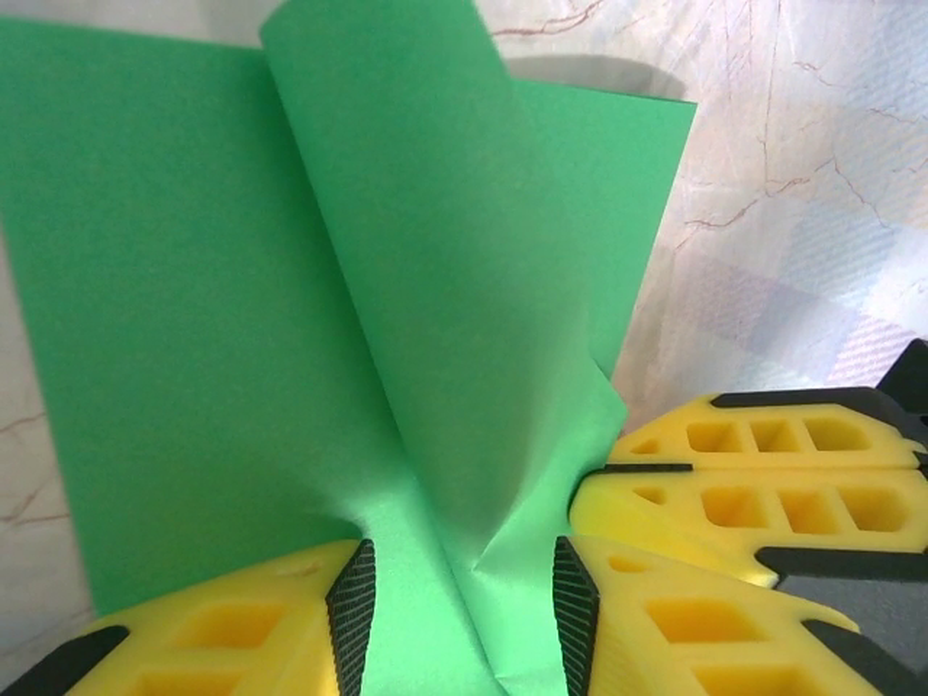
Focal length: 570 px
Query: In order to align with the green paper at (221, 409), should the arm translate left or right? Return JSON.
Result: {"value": "left"}
